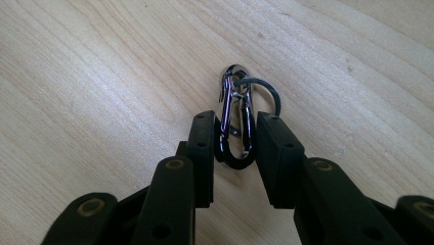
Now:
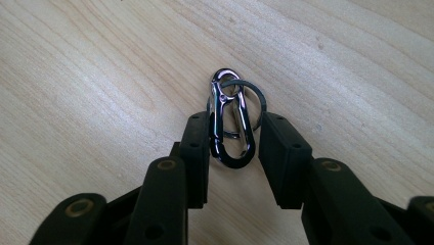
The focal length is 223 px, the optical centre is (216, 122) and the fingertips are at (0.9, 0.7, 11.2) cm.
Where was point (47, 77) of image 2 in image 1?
[63, 82]
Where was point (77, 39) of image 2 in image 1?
[97, 45]
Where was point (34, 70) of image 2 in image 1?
[50, 75]
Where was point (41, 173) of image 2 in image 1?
[54, 180]
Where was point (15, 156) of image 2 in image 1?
[28, 162]
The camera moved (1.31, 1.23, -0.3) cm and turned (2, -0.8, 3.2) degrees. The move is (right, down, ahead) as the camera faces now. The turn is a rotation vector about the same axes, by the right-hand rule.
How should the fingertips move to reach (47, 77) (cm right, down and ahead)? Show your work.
In image 1: (63, 82)
Lens distortion: small
Without the rotation = (63, 82) rotated by (-2, 0.8, -3.2) degrees = (67, 99)
Disparity in y = 99 − 77 = 22 px
Pixels from centre = 99 − 122 = -23 px
Depth = (focal length × move down − pixels from centre × move ahead) ÷ disparity = (223 × 1.23 − (-23) × (-0.3)) ÷ 22 = (274.29 − 6.9) ÷ 22 = 267.39 ÷ 22 = 12.2 cm
Right of the camera = (x − centre x) × depth ÷ focal length = (47 − 216) × 12.2 ÷ 223 = -9.2 cm
Down from the camera = (y − centre y) × depth ÷ focal length = (77 − 122) × 12.2 ÷ 223 = -2.5 cm
From the fingertips = (right, down, depth) − fingertips = (-9.2, -2.5, 12.2) − (0.9, 0.7, 11.2) = (-10.1, -3.2, 1.0) cm
Is that point where the fingertips would close? no
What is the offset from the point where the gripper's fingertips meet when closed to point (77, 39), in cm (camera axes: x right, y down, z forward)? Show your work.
In image 1: (97, 45)
Lens distortion: small
Without the rotation = (97, 45) rotated by (-2, 0.8, -3.2) degrees = (98, 61)
Disparity in y = 61 − 39 = 22 px
Pixels from centre = 61 − 122 = -61 px
Depth = (focal length × move down − pixels from centre × move ahead) ÷ disparity = (223 × 1.23 − (-61) × (-0.3)) ÷ 22 = (274.29 − 18.3) ÷ 22 = 255.99 ÷ 22 = 11.6 cm
Right of the camera = (x − centre x) × depth ÷ focal length = (77 − 216) × 11.6 ÷ 223 = -7.2 cm
Down from the camera = (y − centre y) × depth ÷ focal length = (39 − 122) × 11.6 ÷ 223 = -4.3 cm
From the fingertips = (right, down, depth) − fingertips = (-7.2, -4.3, 11.6) − (0.9, 0.7, 11.2) = (-8.1, -5.0, 0.4) cm
Is that point where the fingertips would close? no
